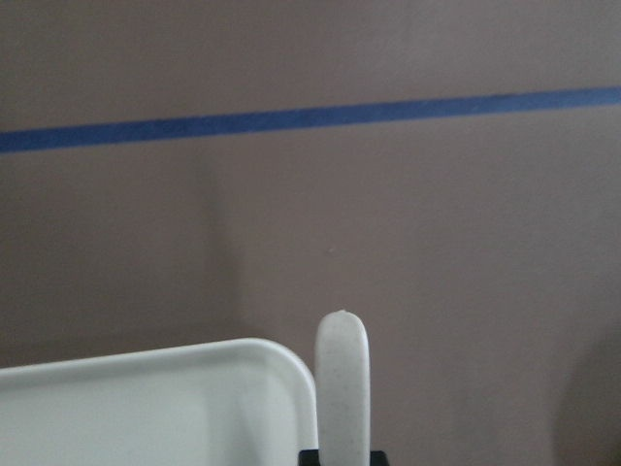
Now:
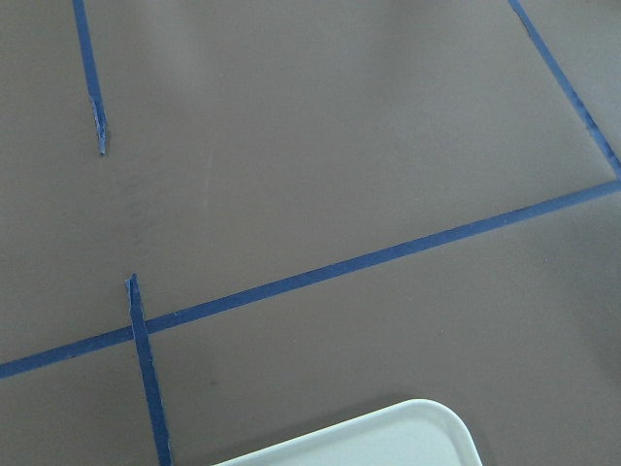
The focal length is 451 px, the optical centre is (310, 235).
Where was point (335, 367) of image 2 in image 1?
[80, 318]
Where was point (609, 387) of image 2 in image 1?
[429, 412]
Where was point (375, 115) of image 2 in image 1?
out of view
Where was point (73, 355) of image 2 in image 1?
out of view
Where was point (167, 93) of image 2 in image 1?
out of view
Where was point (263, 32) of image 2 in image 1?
out of view
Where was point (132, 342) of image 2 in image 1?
out of view
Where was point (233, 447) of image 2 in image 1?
out of view
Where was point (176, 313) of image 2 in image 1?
out of view
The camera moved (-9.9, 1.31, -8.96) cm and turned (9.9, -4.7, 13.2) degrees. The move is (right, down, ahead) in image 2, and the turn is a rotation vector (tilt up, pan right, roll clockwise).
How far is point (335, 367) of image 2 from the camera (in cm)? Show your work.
Match in image 1: (80, 318)
Lens distortion: small
Corrected for the turn = (80, 318) rotated by (-9.9, 4.7, -13.2) degrees = (147, 445)
Disparity in x = 147 - 335 = -188 px
Pixels from centre = 147 - 310 = -163 px
Depth = (focal length * move right - pixels from centre * move ahead) / disparity = (451 * (-9.9) - (-163) * (-8.96)) / (-188) = (-4464.9 - 1460.48) / (-188) = -5925.38 / (-188) = 31.5 cm
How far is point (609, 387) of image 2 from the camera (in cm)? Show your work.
Match in image 1: (429, 412)
Lens distortion: small
Corrected for the turn = (429, 412) rotated by (-9.9, 4.7, -13.2) degrees = (533, 474)
Disparity in y = 474 - 387 = 87 px
Pixels from centre = 474 - 235 = 239 px
Depth = (focal length * move down - pixels from centre * move ahead) / disparity = (451 * 1.31 - 239 * (-8.96)) / 87 = (590.81 - (-2141.44)) / 87 = 2732.25 / 87 = 31.4 cm
